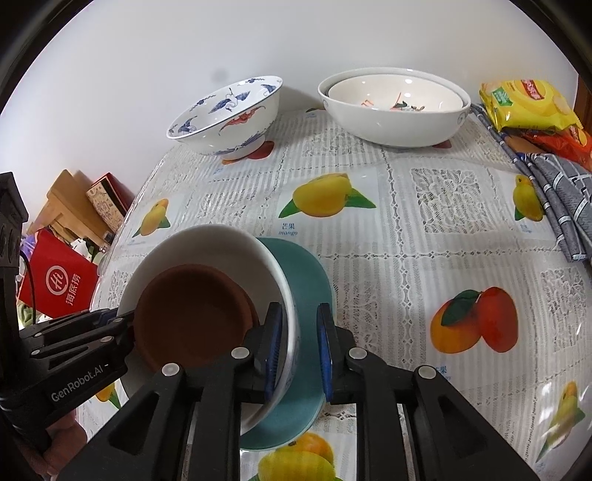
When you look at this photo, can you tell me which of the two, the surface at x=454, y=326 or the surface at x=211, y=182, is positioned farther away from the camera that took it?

the surface at x=211, y=182

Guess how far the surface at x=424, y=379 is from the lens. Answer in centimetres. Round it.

6 centimeters

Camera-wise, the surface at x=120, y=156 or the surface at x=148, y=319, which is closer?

the surface at x=148, y=319

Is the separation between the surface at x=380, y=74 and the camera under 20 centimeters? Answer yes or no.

no

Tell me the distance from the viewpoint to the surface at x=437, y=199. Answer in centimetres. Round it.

18 centimeters

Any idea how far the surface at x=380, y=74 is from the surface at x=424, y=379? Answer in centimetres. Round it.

38 centimeters

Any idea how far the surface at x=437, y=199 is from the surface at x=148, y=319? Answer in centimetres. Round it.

25 centimeters

